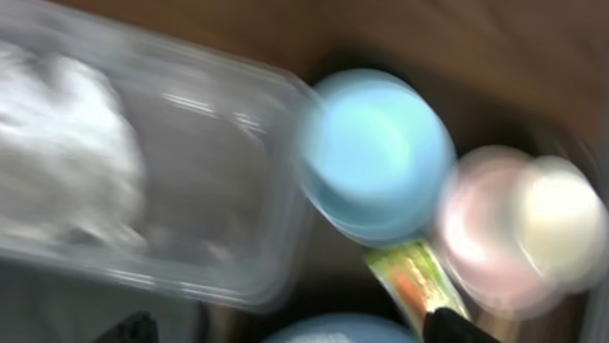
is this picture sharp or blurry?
quite blurry
Which is nearer to the camera, would you say: the spot at pixel (61, 216) or the spot at pixel (454, 89)? Reply in plain English.
The closer one is the spot at pixel (61, 216).
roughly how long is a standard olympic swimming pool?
50 metres
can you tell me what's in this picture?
a blurry view of a clear plastic container with something white and crumpled in it, next to round blue and pink items and a small colourful packet on a dark brown surface.
Less than 70 cm between the lens and the spot at pixel (429, 241)? Reply YES or NO.
YES
What's the depth of the crumpled napkin near (13, 130) in this frame? Reply in plain English.
The crumpled napkin near (13, 130) sits about 27.8 cm away.
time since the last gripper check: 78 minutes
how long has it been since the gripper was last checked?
78 minutes
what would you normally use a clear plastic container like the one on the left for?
storing or holding things
